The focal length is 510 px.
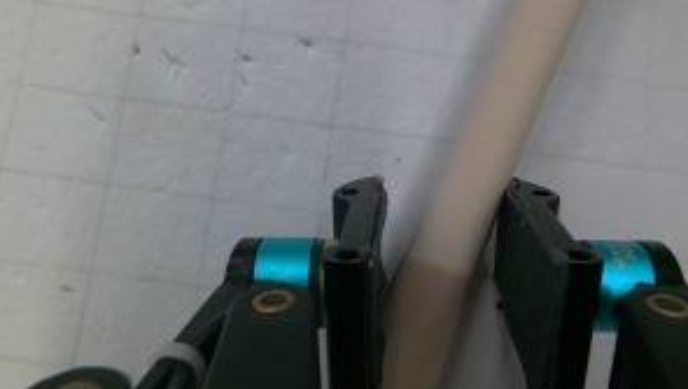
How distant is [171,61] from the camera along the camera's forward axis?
4.70 inches

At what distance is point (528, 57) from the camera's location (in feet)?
0.303

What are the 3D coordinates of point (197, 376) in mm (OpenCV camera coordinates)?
(-18, 23, 65)

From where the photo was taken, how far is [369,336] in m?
0.071

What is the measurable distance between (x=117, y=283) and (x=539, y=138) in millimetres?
98

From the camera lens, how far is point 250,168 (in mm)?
115

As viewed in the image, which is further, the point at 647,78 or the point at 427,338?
the point at 647,78

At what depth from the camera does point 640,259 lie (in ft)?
0.234

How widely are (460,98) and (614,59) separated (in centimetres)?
3.8

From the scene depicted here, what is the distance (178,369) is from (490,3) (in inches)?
3.99

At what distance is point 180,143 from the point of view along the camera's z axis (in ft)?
0.383

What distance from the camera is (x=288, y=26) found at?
11.9 cm

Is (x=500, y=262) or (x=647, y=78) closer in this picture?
(x=500, y=262)

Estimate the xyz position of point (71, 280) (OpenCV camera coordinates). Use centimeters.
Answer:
(-5.8, 1.9, 11.4)

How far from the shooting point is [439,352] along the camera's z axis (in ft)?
0.290

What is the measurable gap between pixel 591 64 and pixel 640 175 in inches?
1.12

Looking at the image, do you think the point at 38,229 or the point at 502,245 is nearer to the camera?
the point at 502,245

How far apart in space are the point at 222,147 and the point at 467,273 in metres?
0.061

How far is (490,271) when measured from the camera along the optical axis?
10.0 centimetres

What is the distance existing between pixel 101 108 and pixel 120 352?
54 millimetres

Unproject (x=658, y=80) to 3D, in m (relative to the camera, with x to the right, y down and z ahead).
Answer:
(0.074, -0.027, 0.112)
